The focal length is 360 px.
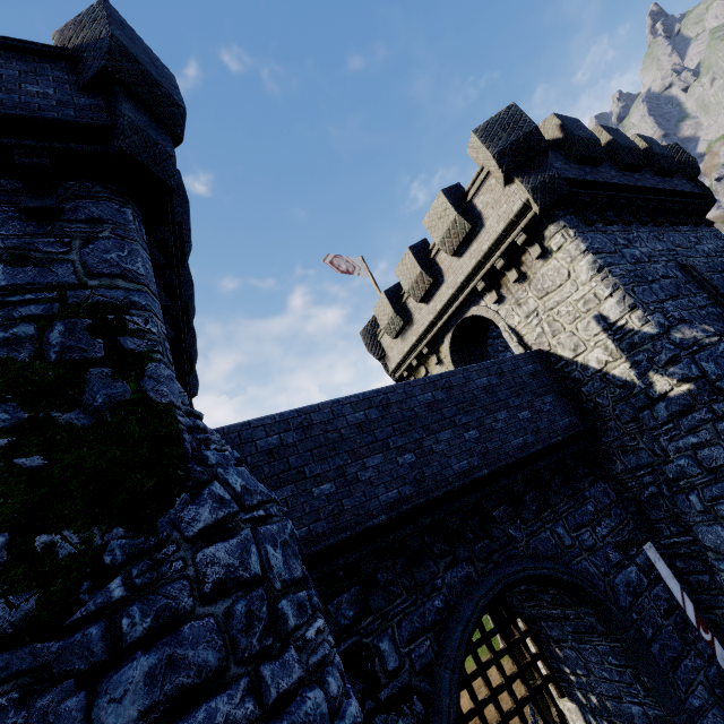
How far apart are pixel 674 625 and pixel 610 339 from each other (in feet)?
21.7

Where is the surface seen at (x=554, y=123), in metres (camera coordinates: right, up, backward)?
(5.98, 7.38, -11.22)

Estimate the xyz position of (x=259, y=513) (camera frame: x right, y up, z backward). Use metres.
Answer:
(-1.06, -1.56, -3.74)

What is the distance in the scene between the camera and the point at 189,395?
464 inches

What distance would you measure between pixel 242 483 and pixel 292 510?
2668mm

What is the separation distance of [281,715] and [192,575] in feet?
4.13

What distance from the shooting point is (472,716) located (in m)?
8.41

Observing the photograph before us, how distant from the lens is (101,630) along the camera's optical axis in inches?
107

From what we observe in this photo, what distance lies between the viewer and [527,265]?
35.9 feet

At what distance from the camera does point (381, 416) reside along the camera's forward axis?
787 cm

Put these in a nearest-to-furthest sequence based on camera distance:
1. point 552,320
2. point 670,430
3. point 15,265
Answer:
point 15,265 → point 670,430 → point 552,320

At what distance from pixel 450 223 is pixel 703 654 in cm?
1262

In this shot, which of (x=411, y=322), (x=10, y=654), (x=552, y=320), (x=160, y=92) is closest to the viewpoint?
(x=10, y=654)

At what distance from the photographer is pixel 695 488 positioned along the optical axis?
8.02 m

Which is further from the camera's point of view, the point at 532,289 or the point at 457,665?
the point at 532,289

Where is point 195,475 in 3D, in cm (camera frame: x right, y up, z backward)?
(-171, -117, -372)

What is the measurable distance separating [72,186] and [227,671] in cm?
593

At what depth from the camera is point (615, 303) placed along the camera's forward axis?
9.04 m

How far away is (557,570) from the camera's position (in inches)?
300

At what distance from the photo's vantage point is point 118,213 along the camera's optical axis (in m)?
4.95

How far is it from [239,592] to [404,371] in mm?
14133

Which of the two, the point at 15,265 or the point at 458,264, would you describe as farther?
the point at 458,264

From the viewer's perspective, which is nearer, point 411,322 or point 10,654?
point 10,654
